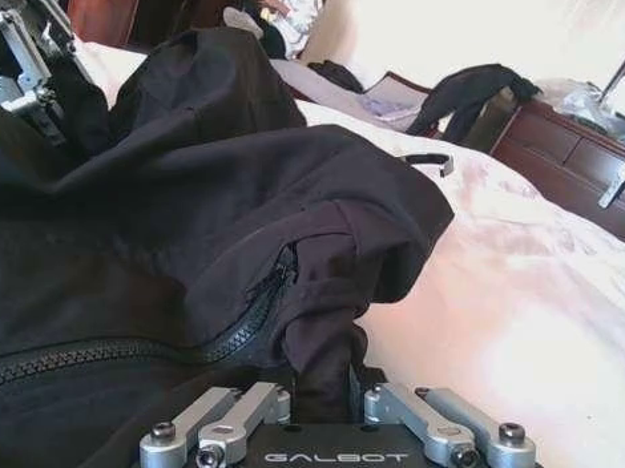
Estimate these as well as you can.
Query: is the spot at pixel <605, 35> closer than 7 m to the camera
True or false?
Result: true
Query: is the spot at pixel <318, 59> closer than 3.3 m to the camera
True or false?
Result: false
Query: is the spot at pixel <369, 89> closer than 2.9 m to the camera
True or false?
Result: false
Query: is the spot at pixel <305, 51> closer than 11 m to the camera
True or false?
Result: true
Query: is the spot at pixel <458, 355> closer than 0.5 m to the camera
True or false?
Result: true
